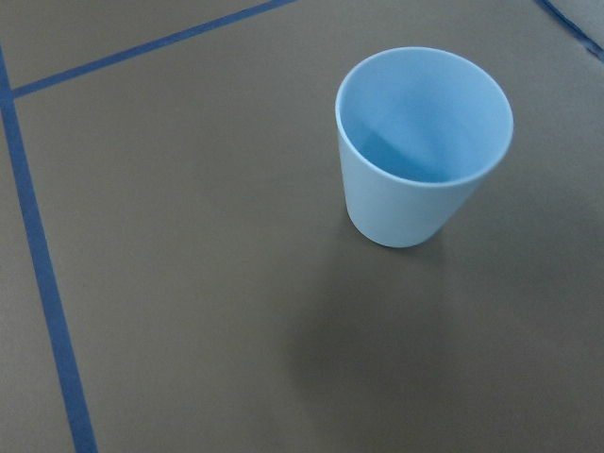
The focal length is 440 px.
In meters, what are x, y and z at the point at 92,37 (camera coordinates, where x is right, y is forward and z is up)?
(-0.164, 0.342, 0.150)

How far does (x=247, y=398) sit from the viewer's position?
0.222 metres

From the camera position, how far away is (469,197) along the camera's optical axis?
26.9 centimetres

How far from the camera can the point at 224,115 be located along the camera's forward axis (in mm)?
303

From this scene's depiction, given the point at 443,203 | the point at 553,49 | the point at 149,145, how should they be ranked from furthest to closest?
the point at 553,49, the point at 149,145, the point at 443,203

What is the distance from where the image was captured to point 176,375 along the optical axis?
228 millimetres

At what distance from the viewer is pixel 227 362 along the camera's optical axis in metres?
0.230

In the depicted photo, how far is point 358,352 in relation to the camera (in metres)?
0.230

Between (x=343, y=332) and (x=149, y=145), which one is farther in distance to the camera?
(x=149, y=145)

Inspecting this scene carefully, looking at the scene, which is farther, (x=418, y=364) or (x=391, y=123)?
(x=391, y=123)

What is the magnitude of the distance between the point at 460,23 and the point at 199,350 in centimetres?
30.3

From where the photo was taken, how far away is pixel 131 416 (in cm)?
22.0

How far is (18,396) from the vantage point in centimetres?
22.5

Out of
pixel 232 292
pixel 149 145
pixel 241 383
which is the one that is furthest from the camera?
pixel 149 145

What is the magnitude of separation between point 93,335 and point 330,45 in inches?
10.04

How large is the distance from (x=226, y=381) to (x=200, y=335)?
0.093 feet

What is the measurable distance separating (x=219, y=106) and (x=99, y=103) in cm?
8.6

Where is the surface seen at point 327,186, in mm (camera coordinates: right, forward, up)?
(16, 276, 27)

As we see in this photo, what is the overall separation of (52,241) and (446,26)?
0.316 m

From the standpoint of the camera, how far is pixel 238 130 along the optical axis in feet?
0.975

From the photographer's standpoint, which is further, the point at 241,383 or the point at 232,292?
the point at 232,292

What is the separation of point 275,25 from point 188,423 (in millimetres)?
285

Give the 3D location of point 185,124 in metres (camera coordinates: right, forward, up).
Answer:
(-0.080, 0.301, 0.072)
